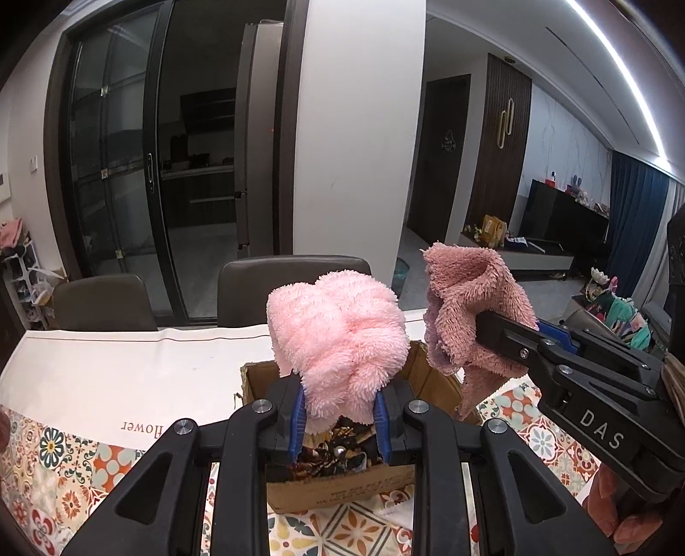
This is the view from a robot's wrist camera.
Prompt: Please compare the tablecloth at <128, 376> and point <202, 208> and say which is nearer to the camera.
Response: The tablecloth at <128, 376> is nearer.

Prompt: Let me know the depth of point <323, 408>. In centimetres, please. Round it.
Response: Around 9 cm.

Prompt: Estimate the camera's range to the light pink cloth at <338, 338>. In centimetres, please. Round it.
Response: It's about 10 cm away.

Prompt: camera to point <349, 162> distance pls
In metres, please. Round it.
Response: Approximately 1.15 m.

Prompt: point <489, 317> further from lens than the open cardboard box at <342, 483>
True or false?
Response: False

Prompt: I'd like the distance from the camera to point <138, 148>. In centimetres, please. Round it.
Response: 91 cm or so.

